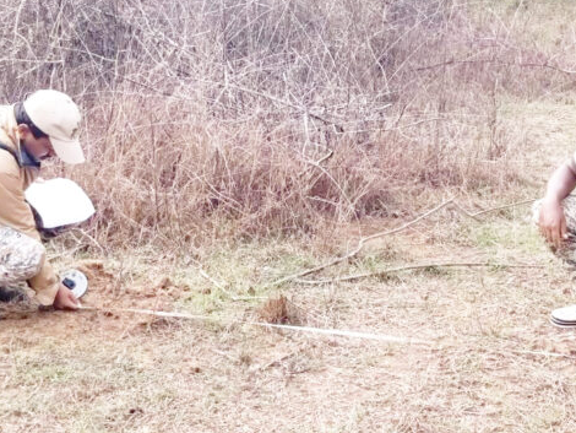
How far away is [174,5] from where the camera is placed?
18.8ft

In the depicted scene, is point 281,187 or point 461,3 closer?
point 281,187

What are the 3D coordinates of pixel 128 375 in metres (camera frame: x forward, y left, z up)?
(2.90, 0.59, -0.59)

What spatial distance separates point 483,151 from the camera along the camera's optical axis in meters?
5.22

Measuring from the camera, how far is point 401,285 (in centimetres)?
373

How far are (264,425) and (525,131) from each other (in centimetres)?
413

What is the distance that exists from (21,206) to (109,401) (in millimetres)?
847

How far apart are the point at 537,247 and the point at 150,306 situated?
2055 mm

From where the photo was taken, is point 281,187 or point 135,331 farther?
point 281,187

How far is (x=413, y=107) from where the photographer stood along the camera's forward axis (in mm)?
5724

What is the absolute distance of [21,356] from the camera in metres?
3.01

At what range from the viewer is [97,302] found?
347 cm

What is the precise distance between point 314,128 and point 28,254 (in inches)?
86.7

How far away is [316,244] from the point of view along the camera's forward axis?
4.01m

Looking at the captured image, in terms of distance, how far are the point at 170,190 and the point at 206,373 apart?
142 centimetres

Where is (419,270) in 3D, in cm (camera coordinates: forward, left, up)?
(388, -65, -27)

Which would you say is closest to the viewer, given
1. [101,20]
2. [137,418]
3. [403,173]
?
[137,418]

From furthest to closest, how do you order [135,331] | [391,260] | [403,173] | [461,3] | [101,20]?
[461,3], [101,20], [403,173], [391,260], [135,331]

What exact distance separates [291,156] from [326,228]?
0.52 meters

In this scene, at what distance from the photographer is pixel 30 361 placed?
117 inches

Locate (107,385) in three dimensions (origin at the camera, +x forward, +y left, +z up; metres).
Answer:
(2.83, 0.65, -0.61)

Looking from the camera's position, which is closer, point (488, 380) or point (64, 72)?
point (488, 380)

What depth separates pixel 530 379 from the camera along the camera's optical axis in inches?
114
